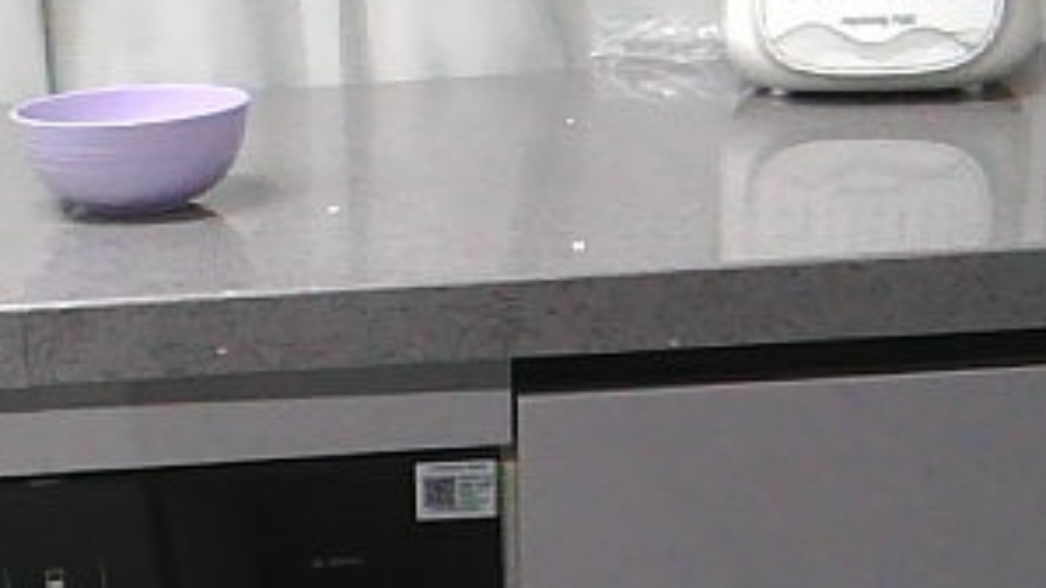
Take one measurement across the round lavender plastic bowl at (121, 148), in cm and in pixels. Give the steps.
Actual span ≈ 11.4 cm
Endpoints: (26, 148), (239, 148)
Span in the image = 239 - 26 = 213 px
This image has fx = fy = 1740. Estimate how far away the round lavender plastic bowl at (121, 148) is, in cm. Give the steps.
Depth = focal length × actual span / span in the image = 1740 × 11.4 / 213 = 93.1 cm
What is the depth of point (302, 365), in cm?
80.1
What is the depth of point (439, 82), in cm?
135.8
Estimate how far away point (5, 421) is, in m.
0.82
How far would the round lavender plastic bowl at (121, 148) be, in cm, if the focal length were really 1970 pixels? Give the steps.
Depth = focal length × actual span / span in the image = 1970 × 11.4 / 213 = 105.4 cm
